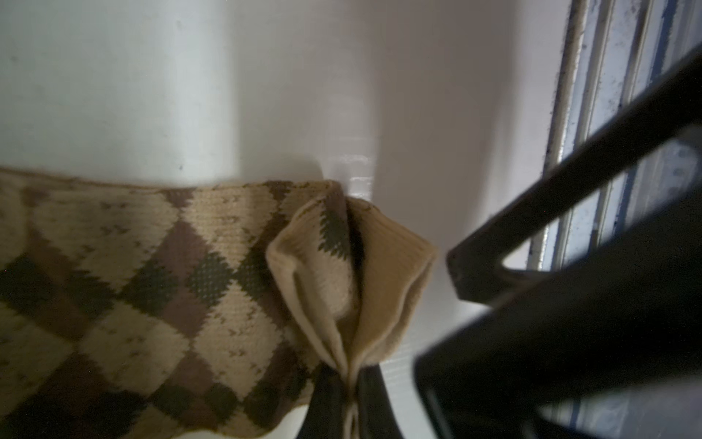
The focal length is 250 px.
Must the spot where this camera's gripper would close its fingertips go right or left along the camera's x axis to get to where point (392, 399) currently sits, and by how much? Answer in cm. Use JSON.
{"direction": "right", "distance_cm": 2.2}

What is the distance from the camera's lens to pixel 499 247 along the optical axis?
2.77 inches

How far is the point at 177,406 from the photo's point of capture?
81 mm

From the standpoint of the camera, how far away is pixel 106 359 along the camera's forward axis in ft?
0.23

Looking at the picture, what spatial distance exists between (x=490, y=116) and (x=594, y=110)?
0.221ft

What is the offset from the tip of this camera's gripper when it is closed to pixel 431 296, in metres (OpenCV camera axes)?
(0.041, -0.016, 0.026)

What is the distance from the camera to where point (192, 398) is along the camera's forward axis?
0.08 m

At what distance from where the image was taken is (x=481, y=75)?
105mm

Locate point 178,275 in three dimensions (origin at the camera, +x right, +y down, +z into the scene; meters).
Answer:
(-0.052, 0.016, 0.073)

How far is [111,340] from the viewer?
0.07m

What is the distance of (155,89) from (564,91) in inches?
6.78

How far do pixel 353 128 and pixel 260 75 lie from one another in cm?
3.5

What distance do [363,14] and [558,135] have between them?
0.369 ft

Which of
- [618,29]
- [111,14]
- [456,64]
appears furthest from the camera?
[618,29]

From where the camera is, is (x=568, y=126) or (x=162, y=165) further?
(x=568, y=126)

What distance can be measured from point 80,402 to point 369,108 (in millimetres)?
125

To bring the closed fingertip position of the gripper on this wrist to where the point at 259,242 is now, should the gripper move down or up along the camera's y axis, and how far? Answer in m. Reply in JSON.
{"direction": "up", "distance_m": 0.044}

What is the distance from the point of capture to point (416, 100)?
98 mm

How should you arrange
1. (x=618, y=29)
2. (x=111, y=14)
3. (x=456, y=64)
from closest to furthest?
(x=111, y=14) → (x=456, y=64) → (x=618, y=29)

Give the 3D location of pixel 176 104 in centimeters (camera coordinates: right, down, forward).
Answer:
(-5.3, -3.3, 7.4)

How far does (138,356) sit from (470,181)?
13.8 cm

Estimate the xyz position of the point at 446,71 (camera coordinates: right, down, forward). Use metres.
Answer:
(0.039, -0.056, 0.100)

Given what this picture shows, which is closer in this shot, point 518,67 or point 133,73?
point 133,73

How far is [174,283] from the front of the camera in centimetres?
7.3

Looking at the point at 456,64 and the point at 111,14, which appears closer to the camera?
the point at 111,14

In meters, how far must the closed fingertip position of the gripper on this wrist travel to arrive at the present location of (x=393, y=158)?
0.08

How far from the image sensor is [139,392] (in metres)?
0.08
